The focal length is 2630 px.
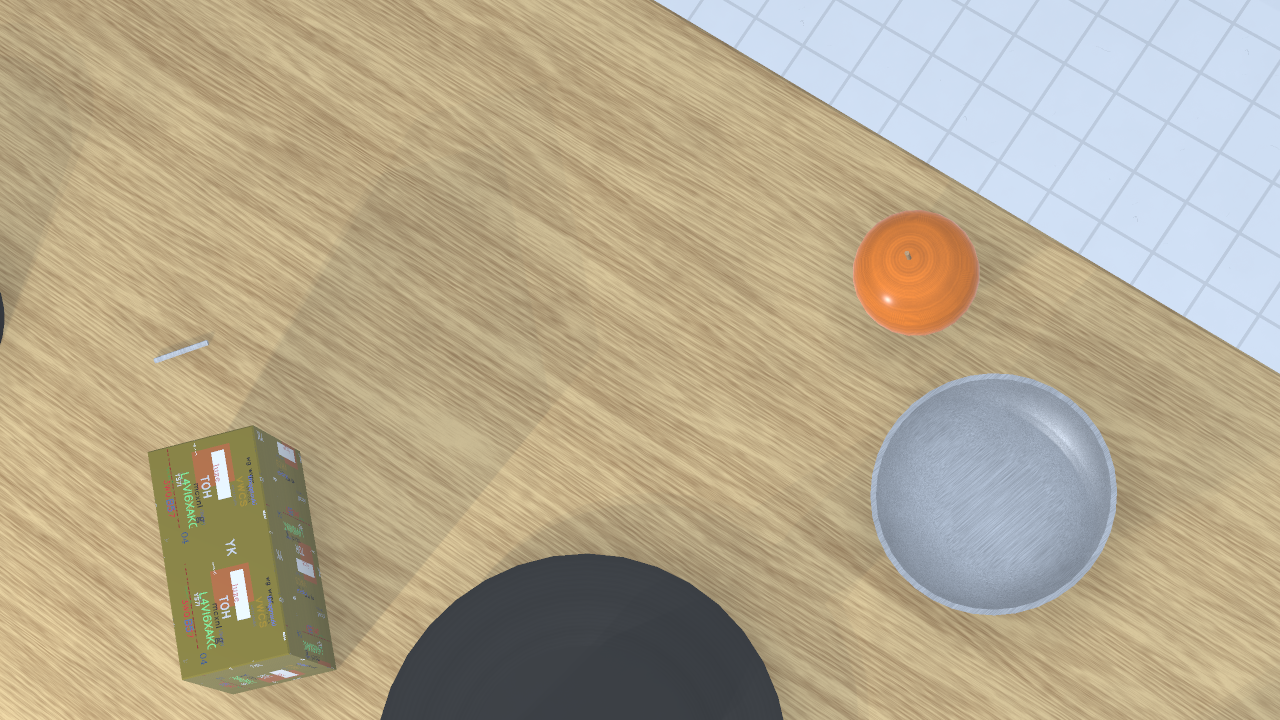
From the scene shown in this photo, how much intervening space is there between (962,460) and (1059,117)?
1.052 metres

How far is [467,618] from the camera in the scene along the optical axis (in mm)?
1476

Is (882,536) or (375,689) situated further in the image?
(375,689)

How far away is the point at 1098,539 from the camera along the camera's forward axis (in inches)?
54.67

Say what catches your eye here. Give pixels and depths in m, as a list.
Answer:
- bowl [993,494]: 1.438 m

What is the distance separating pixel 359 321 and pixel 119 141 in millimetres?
198

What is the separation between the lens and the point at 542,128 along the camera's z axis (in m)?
1.548

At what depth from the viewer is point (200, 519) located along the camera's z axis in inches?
57.31

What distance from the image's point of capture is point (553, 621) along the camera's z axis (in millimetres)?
1471

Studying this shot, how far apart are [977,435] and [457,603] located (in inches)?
12.00

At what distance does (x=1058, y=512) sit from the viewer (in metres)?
1.427

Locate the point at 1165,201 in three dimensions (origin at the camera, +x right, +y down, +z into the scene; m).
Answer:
(0.479, -0.144, 2.398)

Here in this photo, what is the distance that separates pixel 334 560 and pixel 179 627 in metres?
0.110

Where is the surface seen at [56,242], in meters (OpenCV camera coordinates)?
(-0.355, -0.071, 1.601)

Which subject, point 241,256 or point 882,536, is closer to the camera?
point 882,536

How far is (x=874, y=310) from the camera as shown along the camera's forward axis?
1.433 m

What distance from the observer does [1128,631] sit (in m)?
1.410
